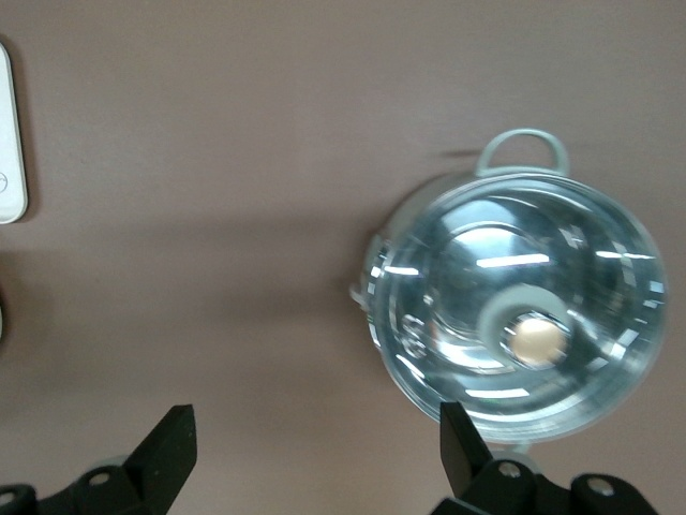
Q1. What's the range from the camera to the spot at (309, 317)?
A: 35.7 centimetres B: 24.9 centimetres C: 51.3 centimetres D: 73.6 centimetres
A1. C

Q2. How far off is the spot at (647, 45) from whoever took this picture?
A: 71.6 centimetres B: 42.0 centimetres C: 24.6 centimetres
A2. B

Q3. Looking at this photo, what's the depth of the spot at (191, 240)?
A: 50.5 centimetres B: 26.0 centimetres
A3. A

